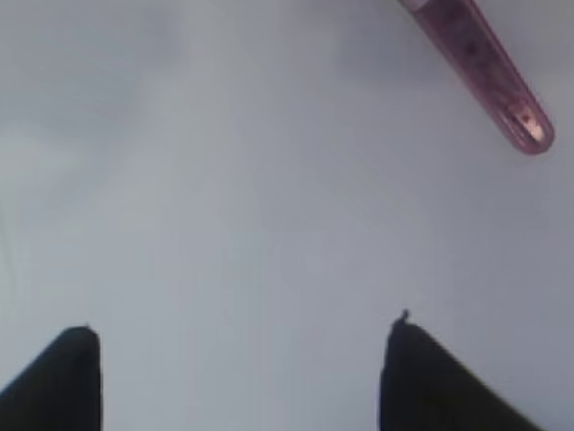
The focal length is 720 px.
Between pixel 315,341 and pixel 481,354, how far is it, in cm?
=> Approximately 6.4 centimeters.
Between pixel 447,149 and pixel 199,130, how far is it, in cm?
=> Approximately 8.9 centimeters.
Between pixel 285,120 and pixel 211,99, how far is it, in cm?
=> Approximately 2.7 centimeters.
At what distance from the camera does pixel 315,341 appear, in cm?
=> Approximately 27.0 centimeters.
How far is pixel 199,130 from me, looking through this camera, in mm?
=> Approximately 247 millimeters.
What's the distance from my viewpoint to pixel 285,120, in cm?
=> Approximately 25.2 centimeters.
